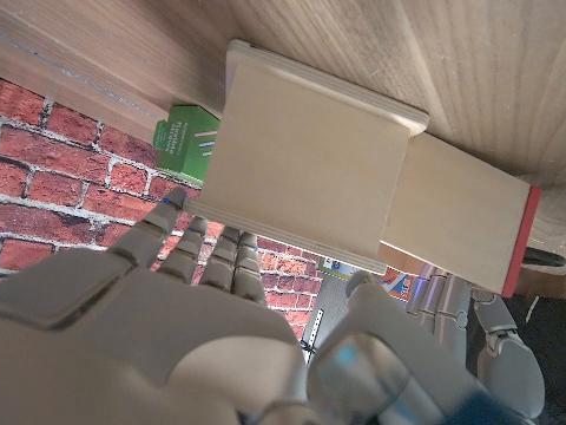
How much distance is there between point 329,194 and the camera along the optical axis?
159 mm

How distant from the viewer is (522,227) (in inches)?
9.14

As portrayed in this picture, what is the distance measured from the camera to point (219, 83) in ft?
0.760

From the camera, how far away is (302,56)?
0.538 ft

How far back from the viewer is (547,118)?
172 millimetres

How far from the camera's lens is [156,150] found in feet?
2.114

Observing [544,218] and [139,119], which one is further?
[139,119]

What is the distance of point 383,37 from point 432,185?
0.112 m

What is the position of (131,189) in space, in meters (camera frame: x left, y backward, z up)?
(0.383, -0.617, 0.054)

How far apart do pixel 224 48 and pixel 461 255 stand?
224mm

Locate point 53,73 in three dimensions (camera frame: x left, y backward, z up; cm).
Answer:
(31.3, -32.5, 17.5)

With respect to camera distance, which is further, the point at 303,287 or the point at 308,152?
the point at 303,287

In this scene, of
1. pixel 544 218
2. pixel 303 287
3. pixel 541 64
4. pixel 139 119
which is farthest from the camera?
pixel 303 287

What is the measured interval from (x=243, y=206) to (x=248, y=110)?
0.170ft

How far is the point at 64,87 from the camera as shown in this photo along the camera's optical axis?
374mm

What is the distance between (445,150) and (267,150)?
5.37 inches

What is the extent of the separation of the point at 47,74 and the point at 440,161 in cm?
48.5

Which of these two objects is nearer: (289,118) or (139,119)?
(289,118)

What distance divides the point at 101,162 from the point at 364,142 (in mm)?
612

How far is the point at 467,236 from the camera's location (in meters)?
0.219

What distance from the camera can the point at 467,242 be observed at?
21.9cm

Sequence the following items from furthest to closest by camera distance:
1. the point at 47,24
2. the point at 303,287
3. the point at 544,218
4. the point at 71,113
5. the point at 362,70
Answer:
the point at 303,287, the point at 71,113, the point at 544,218, the point at 47,24, the point at 362,70

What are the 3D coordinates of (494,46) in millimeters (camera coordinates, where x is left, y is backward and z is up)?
(-93, -132, 68)
